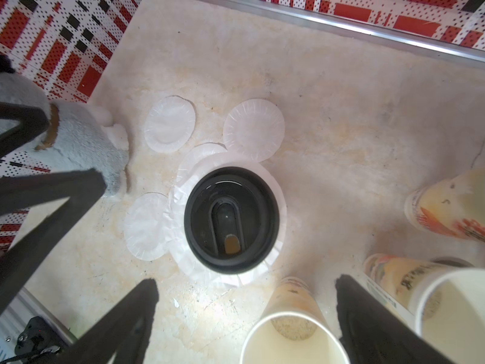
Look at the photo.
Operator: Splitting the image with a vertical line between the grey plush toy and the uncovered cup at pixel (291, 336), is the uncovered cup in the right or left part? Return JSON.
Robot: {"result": "right"}
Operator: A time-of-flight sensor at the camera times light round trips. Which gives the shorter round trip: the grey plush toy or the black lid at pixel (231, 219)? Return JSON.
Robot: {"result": "the black lid"}
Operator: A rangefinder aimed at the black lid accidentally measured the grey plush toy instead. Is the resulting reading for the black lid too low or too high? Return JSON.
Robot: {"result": "too high"}
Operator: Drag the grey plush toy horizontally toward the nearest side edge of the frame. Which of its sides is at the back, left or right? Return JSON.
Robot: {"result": "right"}
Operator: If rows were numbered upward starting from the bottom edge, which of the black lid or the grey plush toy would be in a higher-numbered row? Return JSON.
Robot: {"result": "the grey plush toy"}
